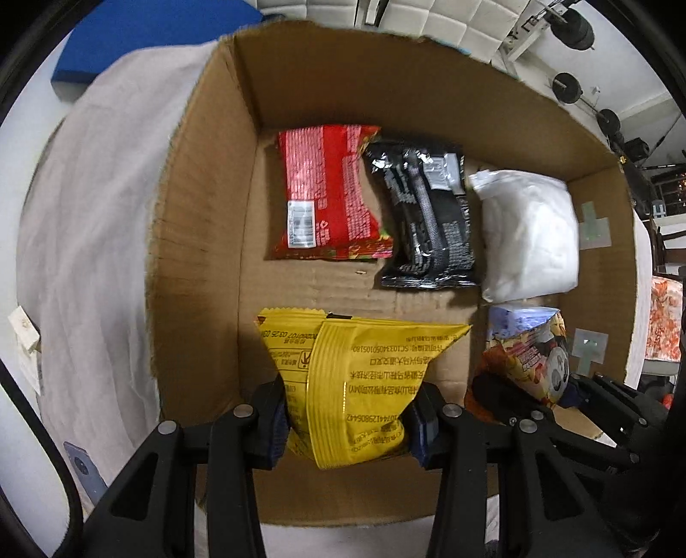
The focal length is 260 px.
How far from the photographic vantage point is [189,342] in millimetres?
106

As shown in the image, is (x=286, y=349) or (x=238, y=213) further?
(x=238, y=213)

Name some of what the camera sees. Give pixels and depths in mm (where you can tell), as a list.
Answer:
- open cardboard box (206, 241): 120 mm
- yellow packet (365, 386): 80 mm
- pale cloth (86, 223)

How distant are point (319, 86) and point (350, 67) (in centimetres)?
2.6

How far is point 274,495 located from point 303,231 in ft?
0.501

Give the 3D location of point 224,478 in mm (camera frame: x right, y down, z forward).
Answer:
(-29, 45, 47)

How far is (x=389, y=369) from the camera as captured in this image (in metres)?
0.082

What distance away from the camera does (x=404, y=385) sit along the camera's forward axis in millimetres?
81

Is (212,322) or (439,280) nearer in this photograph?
(212,322)

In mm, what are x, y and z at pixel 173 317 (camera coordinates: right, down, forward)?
(-72, 11, 93)

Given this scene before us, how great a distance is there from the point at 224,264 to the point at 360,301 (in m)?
0.098

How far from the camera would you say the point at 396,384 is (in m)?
0.081

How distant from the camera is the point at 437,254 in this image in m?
0.172

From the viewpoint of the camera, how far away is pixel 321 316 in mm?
97

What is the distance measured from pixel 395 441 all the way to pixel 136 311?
0.204 metres

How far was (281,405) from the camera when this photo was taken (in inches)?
3.17

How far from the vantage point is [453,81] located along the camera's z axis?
0.111 meters

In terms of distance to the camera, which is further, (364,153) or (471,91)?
(364,153)
